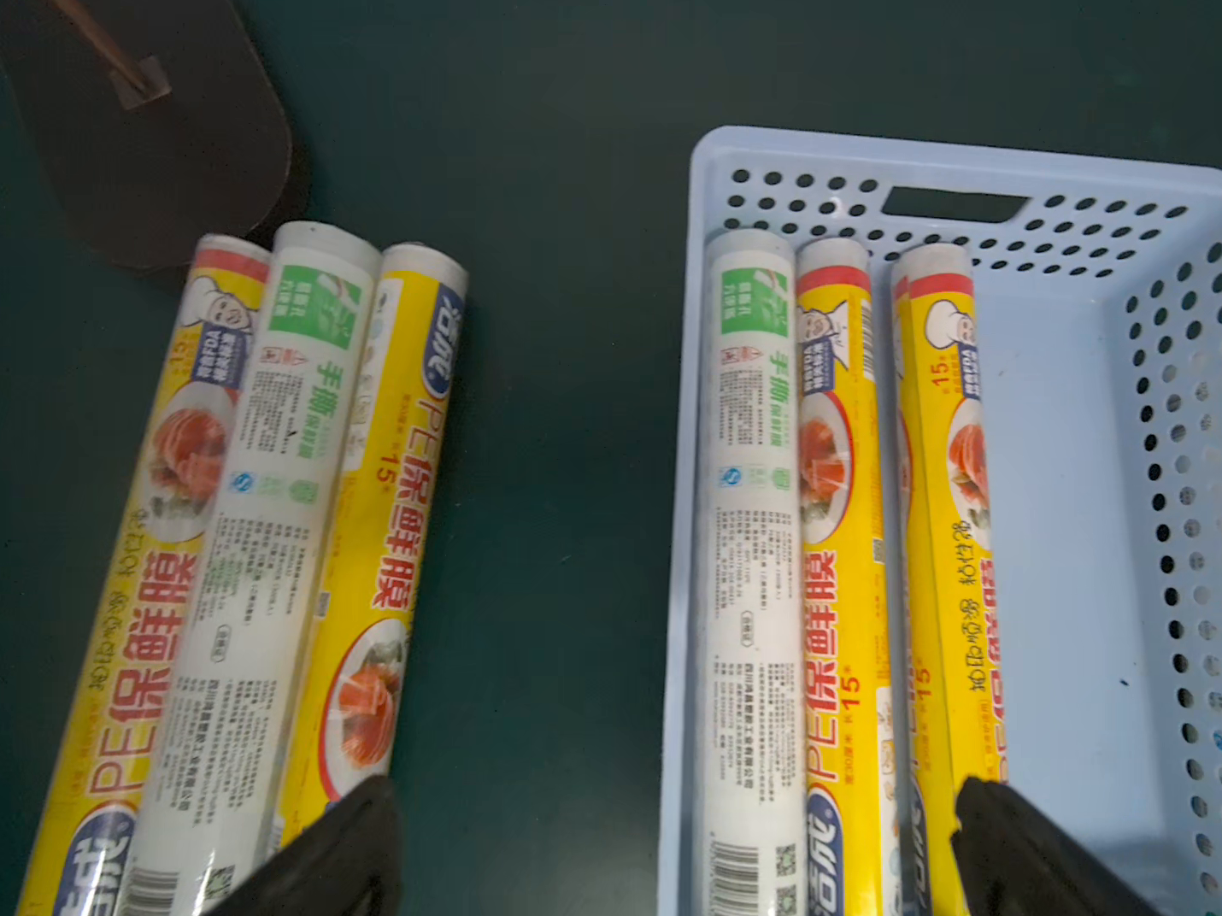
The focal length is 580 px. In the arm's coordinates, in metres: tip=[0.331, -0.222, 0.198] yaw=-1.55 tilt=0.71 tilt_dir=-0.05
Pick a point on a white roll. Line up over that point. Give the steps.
White roll: at (749, 905)
Where the gripper would land: (671, 728)
Offset right in the picture ≈ 0.030 m
Offset up in the picture ≈ -0.063 m
Picture right, in the arm's axes = (cos(yaw), sin(yaw)) = (cos(-1.55), sin(-1.55)) = (0.021, -1.000)
Picture up, in the arm's axes = (-sin(yaw), cos(yaw)) = (1.000, 0.021)
Move = offset right × picture right + offset up × picture up = 0.030 × (0.021, -1.000) + (-0.063) × (1.000, 0.021) = (-0.062, -0.031) m
Goal = tip + move = (0.331, -0.222) + (-0.062, -0.031) = (0.269, -0.253) m
Distance to move = √((-0.062)² + (-0.031)²) = 0.069 m
Lined up already (within 0.02 m)? 0.069 ≥ 0.02, so no
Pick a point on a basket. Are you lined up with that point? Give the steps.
Basket: at (1182, 716)
Where the gripper would land: (671, 728)
Offset right in the picture ≈ 0.240 m
Offset up in the picture ≈ -0.007 m (as if seen from straight overhead; perspective puts the point's pixel above the landing spot)
Picture right, in the arm's axes = (cos(yaw), sin(yaw)) = (cos(-1.55), sin(-1.55)) = (0.021, -1.000)
Picture up, in the arm's axes = (-sin(yaw), cos(yaw)) = (1.000, 0.021)
Move = offset right × picture right + offset up × picture up = 0.240 × (0.021, -1.000) + (-0.007) × (1.000, 0.021) = (-0.002, -0.240) m
Goal = tip + move = (0.331, -0.222) + (-0.002, -0.240) = (0.329, -0.462) m
Distance to move = √((-0.002)² + (-0.240)²) = 0.240 m
Lined up (within 0.02 m)? 0.240 ≥ 0.02, so no
